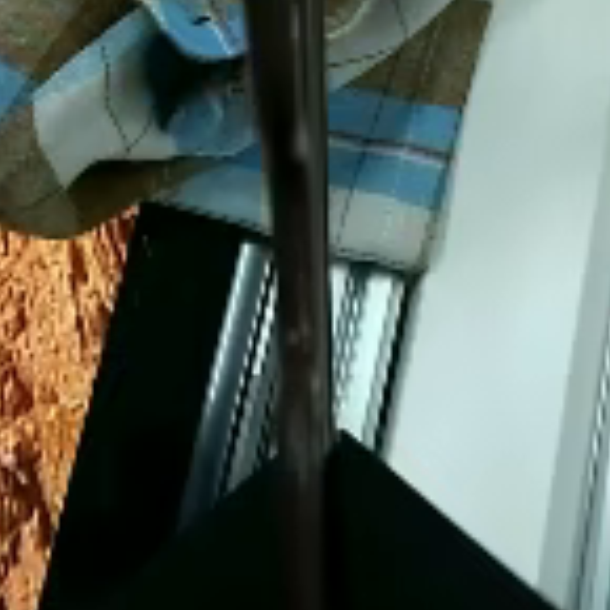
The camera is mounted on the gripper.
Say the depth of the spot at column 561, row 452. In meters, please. 0.350 m
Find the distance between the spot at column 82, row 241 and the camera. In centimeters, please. 35.3 cm
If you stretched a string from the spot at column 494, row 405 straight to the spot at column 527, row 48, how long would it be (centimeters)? 13.6 cm
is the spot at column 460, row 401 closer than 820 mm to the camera Yep
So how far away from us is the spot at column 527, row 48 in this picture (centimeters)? 38.0 cm
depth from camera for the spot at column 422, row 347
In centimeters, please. 35.3 cm
